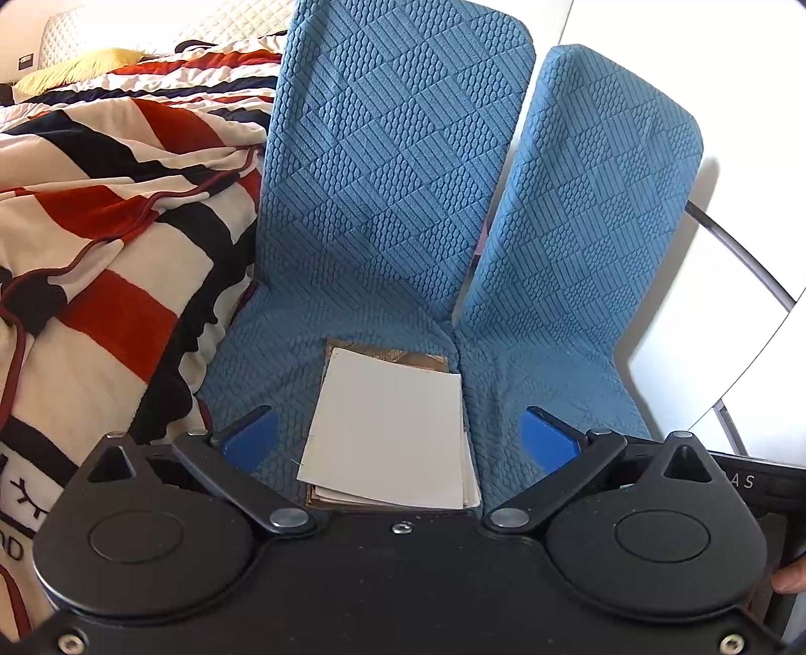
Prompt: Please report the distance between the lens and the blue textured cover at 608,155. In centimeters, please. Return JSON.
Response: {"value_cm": 48.5}

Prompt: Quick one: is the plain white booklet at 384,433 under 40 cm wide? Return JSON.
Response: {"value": true}

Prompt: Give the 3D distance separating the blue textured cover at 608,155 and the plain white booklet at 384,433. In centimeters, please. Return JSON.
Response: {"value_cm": 52.2}

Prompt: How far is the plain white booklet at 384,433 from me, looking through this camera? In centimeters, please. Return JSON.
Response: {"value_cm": 41.7}

